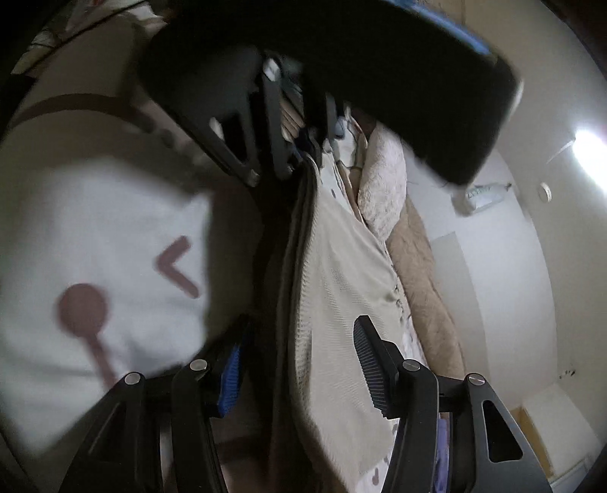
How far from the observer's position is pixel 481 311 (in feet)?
3.597

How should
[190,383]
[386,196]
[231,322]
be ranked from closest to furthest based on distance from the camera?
1. [190,383]
2. [231,322]
3. [386,196]

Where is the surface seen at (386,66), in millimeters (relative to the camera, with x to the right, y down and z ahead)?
(18, -43, 36)

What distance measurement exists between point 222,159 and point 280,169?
41mm

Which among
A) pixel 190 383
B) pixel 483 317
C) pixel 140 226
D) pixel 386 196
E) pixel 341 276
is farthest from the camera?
pixel 483 317

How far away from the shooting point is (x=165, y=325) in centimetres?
8.7

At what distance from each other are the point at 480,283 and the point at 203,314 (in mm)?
1482

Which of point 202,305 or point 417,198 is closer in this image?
point 202,305

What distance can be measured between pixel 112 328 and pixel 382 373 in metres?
0.105

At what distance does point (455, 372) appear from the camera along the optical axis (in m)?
0.889

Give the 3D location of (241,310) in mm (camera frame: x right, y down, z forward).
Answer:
(-37, 28, 129)

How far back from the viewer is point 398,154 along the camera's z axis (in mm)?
722

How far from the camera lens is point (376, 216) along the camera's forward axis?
76.3 centimetres

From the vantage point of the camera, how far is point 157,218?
0.320 ft

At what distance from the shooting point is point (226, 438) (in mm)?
84

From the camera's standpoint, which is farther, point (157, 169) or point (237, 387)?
point (157, 169)

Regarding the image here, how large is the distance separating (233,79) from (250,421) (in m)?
0.154

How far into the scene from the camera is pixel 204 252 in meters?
0.119

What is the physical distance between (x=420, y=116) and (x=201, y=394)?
100mm

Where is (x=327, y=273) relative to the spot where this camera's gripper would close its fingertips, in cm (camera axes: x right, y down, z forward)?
(2.2, -2.2, 11.9)

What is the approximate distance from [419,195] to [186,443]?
4.892ft

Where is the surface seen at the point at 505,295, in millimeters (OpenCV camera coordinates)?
(1209, 212, 1027)

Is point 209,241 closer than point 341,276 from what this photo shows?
Yes

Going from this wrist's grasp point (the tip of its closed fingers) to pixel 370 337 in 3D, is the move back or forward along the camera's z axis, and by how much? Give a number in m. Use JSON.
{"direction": "back", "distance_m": 0.031}

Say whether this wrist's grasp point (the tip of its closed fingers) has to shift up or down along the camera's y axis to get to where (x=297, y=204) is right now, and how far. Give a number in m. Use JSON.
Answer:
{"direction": "up", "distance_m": 0.070}

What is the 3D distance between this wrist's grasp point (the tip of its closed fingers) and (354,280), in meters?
0.209

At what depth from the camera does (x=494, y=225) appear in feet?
3.478
